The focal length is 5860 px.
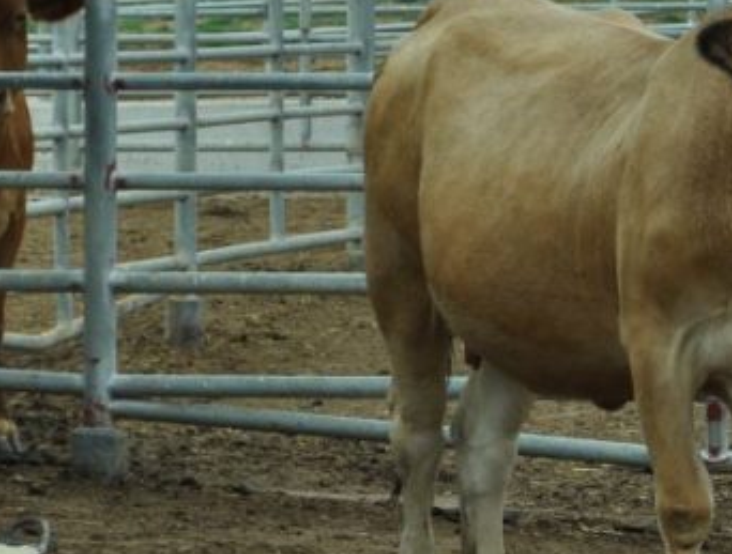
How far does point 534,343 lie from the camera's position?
13033 mm

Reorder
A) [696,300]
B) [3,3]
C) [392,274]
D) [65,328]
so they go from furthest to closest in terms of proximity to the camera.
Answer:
1. [65,328]
2. [3,3]
3. [392,274]
4. [696,300]

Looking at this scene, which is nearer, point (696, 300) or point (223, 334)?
point (696, 300)

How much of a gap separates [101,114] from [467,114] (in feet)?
11.8

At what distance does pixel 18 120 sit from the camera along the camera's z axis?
18878 mm

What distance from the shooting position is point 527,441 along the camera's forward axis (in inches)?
642

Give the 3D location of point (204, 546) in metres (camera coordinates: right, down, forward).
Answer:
(-0.42, 0.70, 15.20)

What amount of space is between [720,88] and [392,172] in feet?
6.81

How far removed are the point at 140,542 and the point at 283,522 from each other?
117 centimetres

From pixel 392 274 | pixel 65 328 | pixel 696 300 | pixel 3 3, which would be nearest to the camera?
pixel 696 300

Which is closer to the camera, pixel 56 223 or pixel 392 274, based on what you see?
pixel 392 274

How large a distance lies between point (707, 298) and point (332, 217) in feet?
62.4

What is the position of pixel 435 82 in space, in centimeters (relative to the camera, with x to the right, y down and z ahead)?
(16, -46, 1389)

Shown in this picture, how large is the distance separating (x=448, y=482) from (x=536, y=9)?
3.79 metres

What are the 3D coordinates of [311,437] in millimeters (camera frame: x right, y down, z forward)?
(-178, 523, 19101)

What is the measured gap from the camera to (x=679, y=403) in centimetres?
1198

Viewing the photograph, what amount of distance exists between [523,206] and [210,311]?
36.8 ft

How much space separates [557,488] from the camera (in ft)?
58.3

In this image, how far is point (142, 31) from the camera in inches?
2641

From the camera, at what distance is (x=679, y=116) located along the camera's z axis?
12.2 metres

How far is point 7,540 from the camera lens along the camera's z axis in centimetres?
1205

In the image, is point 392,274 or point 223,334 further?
point 223,334

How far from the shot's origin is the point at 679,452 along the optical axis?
473 inches
